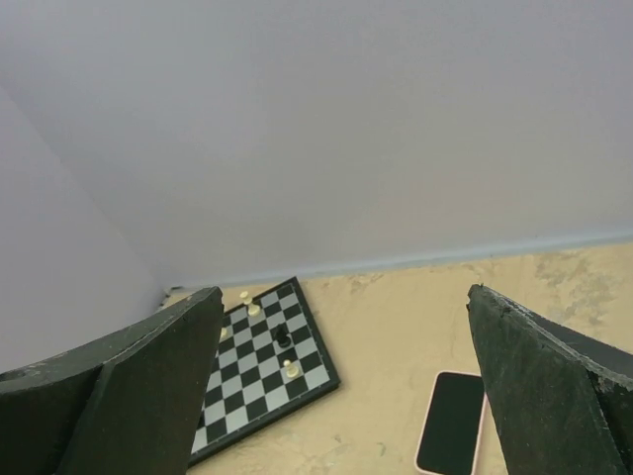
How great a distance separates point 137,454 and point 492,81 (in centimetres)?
66.2

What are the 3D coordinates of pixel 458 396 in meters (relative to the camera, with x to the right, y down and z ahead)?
(0.196, 0.219, 0.575)

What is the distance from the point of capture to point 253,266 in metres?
1.02

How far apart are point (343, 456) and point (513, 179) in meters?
0.51

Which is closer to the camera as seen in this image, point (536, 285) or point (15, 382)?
point (15, 382)

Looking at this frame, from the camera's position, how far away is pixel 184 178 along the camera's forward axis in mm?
900

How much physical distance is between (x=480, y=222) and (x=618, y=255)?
22.8 cm

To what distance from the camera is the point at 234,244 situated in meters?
0.99

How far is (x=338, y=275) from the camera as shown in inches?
35.73

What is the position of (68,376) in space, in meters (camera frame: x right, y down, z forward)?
(-0.040, 0.023, 0.072)

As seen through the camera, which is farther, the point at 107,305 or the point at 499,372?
the point at 107,305

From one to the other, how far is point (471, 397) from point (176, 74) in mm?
691

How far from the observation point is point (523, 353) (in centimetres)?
10.1

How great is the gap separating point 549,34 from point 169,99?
2.035 ft

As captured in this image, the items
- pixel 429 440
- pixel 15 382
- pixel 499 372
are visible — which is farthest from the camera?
pixel 429 440

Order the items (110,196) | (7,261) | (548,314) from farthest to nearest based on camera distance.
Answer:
(110,196), (7,261), (548,314)

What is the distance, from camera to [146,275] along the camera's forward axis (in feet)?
3.71

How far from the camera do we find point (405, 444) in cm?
56.3

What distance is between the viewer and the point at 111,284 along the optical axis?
40.70 inches

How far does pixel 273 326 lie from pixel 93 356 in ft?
2.48

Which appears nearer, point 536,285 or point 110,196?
point 536,285

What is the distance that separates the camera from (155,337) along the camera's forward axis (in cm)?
9.9

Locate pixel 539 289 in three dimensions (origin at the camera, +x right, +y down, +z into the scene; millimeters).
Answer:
(366, 85, 677)
